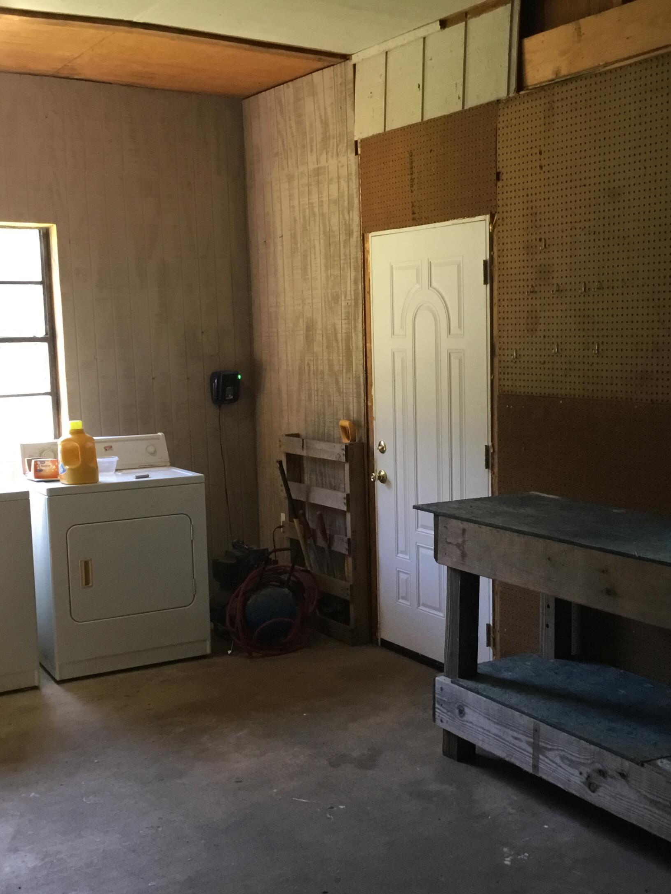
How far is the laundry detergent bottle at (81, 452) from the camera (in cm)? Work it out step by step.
Endpoints: (77, 420), (79, 484)
True size: about 30.1 cm
Size in the image = sqrt((79 - 77)^2 + (484 - 420)^2) = 64 px
Focal length: about 1110 px
Depth = focal length * true size / size in the image = 1110 * 30.1 / 64 = 522.0 cm
